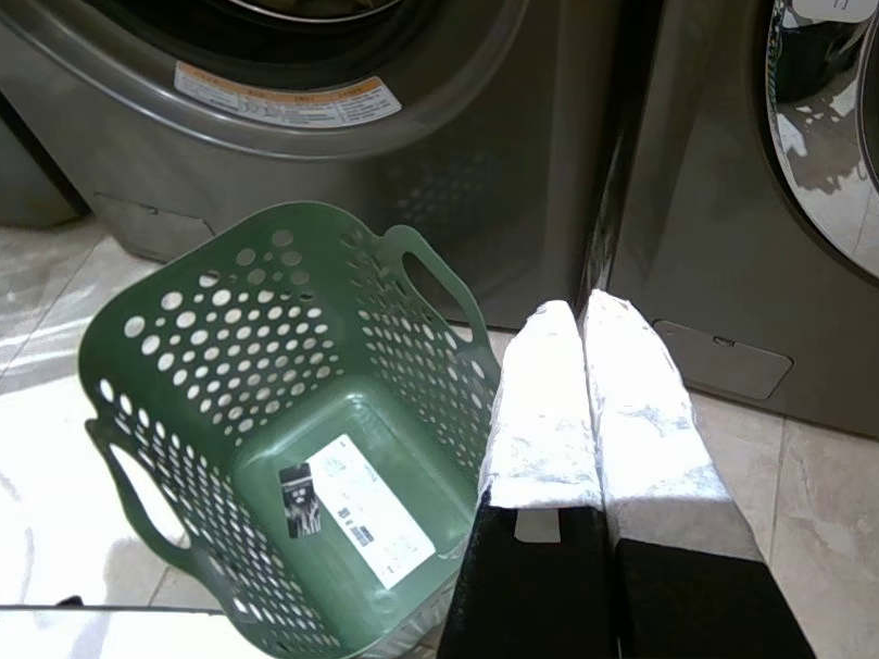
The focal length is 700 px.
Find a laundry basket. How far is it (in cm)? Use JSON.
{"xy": [281, 434], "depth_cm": 88.8}
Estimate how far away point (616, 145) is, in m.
0.675
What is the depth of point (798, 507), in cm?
88.0
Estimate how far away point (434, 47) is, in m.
0.637
